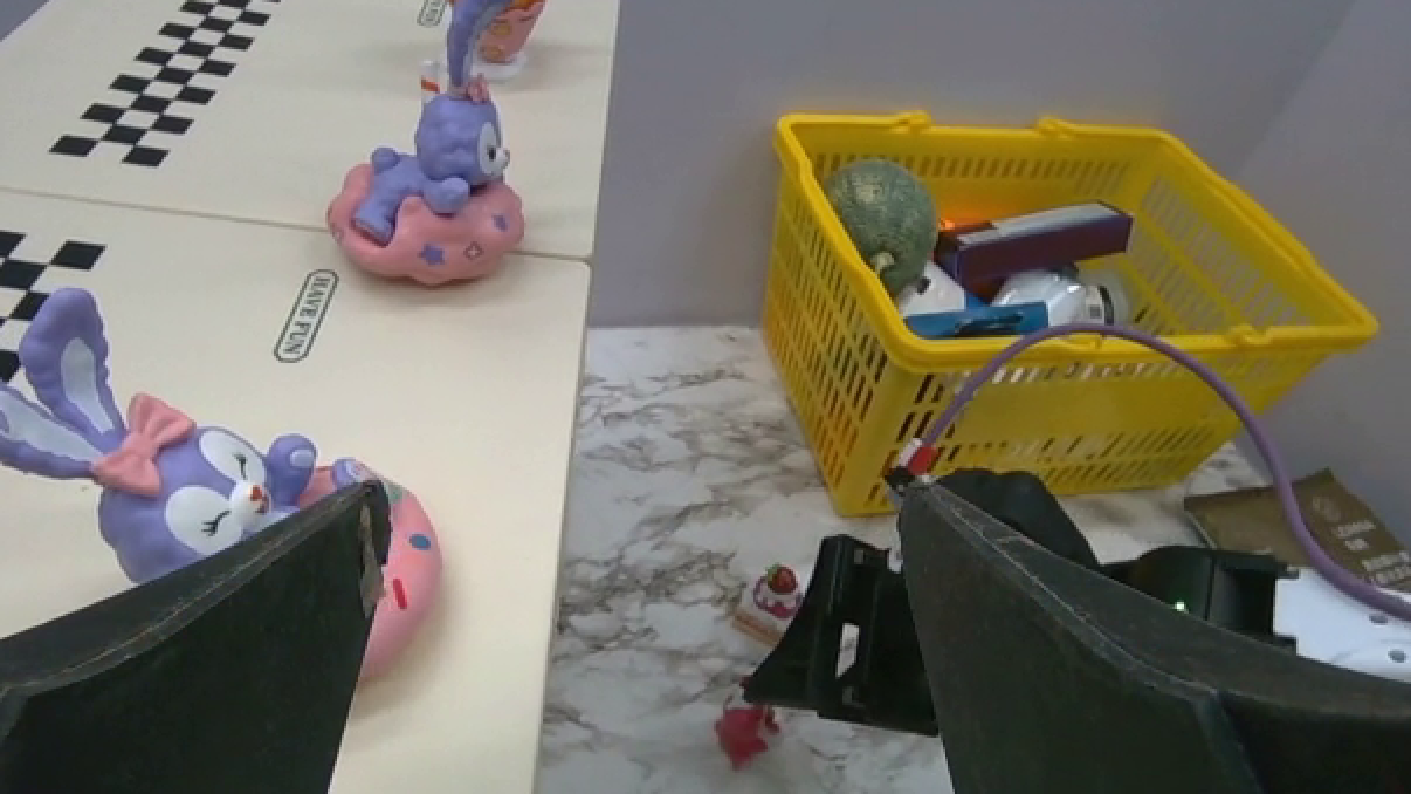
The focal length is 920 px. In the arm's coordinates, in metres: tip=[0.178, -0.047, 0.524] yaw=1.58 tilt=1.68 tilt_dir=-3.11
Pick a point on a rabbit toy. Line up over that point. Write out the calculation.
Rabbit toy: pixel (457, 158)
Where the gripper would land: (588, 746)
Error right in the image ≈ -0.058 m
Error up in the image ≈ 0.161 m
Image right, in the arm's axes = (cos(yaw), sin(yaw)) = (cos(1.58), sin(1.58)) = (-0.009, 1.000)
Image up, in the arm's axes = (-sin(yaw), cos(yaw)) = (-1.000, -0.009)
Move = error right · image right + error up · image up = -0.058 · (-0.009, 1.000) + 0.161 · (-1.000, -0.009) = (-0.160, -0.059) m
Target = tip + move = (0.178, -0.047) + (-0.160, -0.059) = (0.018, -0.106) m
Length of the move = √((-0.160)² + (-0.059)²) = 0.171 m
Lined up to begin with (within 0.02 m)? 0.171 ≥ 0.02, so no
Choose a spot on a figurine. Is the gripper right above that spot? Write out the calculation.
Figurine: pixel (188, 488)
Where the gripper would land: (588, 746)
Error right in the image ≈ -0.089 m
Error up in the image ≈ 0.027 m
Image right, in the arm's axes = (cos(yaw), sin(yaw)) = (cos(1.58), sin(1.58)) = (-0.009, 1.000)
Image up, in the arm's axes = (-sin(yaw), cos(yaw)) = (-1.000, -0.009)
Move = error right · image right + error up · image up = -0.089 · (-0.009, 1.000) + 0.027 · (-1.000, -0.009) = (-0.026, -0.089) m
Target = tip + move = (0.178, -0.047) + (-0.026, -0.089) = (0.152, -0.136) m
Length of the move = √((-0.026)² + (-0.089)²) = 0.093 m
Lined up (within 0.02 m)? 0.093 ≥ 0.02, so no
